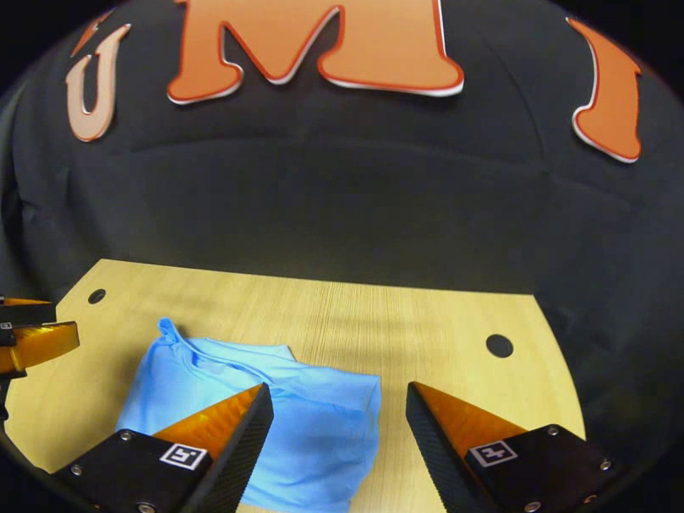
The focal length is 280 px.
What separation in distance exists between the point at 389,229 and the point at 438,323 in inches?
7.37

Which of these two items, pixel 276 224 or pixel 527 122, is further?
pixel 276 224

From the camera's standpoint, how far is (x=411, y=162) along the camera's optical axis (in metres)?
0.290

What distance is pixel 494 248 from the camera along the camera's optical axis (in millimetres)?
358

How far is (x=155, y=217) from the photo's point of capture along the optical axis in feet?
1.341

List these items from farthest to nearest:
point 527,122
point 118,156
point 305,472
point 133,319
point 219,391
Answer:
1. point 133,319
2. point 118,156
3. point 219,391
4. point 527,122
5. point 305,472

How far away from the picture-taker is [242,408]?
104 millimetres

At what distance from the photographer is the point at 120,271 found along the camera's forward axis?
49.3cm

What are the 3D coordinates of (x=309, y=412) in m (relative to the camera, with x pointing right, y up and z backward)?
(-0.035, -0.199, -0.258)

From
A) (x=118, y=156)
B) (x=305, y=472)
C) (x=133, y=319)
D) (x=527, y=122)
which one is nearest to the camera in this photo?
(x=305, y=472)

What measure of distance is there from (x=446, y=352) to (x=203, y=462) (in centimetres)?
36.6

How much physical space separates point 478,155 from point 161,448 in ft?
1.208

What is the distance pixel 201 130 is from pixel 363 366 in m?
0.416

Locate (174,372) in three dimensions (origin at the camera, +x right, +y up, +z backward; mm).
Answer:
(-226, -173, -284)

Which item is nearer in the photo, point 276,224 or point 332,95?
point 332,95

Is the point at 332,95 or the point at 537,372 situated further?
the point at 537,372

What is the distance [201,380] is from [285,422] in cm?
13.1

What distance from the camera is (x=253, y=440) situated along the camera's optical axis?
90 mm

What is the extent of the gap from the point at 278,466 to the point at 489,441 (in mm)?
240

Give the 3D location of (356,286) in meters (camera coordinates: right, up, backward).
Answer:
(0.026, -0.060, -0.474)

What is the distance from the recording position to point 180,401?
0.250m

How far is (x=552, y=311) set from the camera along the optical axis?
0.417m

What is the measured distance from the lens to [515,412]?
0.249 m
